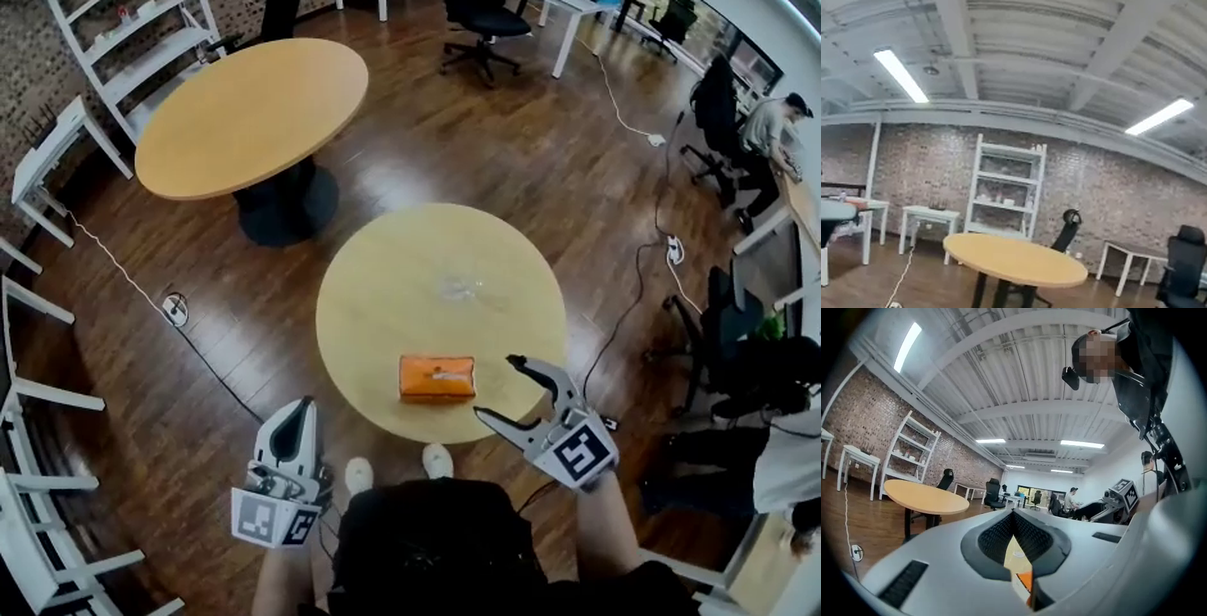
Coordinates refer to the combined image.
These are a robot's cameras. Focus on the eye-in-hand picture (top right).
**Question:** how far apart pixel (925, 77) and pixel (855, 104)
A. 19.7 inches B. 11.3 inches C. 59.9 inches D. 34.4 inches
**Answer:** C

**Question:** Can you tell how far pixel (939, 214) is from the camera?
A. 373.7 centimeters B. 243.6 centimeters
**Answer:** B

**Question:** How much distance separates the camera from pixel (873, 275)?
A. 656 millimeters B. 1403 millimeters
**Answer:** B

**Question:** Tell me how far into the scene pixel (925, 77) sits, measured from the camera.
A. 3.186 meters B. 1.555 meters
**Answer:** A

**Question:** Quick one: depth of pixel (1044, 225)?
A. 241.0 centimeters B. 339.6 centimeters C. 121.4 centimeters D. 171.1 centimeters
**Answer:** B

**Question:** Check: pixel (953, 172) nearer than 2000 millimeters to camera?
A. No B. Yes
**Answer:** A

